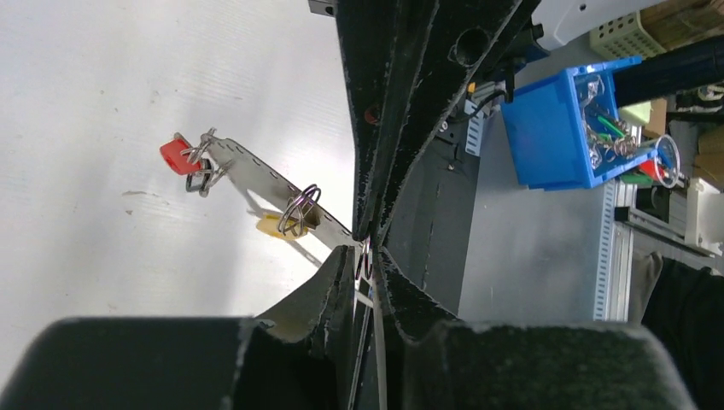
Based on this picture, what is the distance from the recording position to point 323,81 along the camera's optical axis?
1.334ft

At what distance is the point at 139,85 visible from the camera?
317mm

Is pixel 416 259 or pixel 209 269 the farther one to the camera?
pixel 416 259

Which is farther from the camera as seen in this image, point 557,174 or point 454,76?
point 557,174

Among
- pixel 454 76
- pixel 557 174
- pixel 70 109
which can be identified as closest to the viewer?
pixel 454 76

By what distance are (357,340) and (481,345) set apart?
0.406 metres

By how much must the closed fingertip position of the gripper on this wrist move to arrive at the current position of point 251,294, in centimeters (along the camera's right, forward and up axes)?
(-11.0, 20.7, -6.4)

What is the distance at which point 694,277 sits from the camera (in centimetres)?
92.9

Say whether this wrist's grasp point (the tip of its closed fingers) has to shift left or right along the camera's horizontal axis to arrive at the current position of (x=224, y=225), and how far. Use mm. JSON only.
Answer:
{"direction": "left", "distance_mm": 132}

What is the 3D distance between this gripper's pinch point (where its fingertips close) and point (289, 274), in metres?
0.246

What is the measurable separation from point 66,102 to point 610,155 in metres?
0.638

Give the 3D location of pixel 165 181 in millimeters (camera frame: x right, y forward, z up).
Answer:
(-178, 324, 24)

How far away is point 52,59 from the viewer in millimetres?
288

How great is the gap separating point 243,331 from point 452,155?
1.597 ft

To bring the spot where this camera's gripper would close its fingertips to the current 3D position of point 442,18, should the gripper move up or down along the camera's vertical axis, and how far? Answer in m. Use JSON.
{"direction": "up", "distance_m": 0.065}

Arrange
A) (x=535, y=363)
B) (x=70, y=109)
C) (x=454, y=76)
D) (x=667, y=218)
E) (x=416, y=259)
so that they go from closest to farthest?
(x=535, y=363)
(x=454, y=76)
(x=70, y=109)
(x=416, y=259)
(x=667, y=218)

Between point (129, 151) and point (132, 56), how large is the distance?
3.25 inches

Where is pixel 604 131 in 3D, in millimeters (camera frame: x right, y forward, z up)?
(382, 588, 123)

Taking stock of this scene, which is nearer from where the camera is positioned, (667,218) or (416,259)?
(416,259)

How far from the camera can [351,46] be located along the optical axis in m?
0.099

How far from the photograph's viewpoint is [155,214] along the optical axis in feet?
1.046

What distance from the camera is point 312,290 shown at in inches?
3.77

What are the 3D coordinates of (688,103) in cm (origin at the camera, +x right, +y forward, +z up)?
(266.5, 302.9, 86.7)

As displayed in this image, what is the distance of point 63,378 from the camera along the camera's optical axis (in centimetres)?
3.0

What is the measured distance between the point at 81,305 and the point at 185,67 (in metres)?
0.219

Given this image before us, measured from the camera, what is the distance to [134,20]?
0.317 m

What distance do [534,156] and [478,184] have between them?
0.299 ft
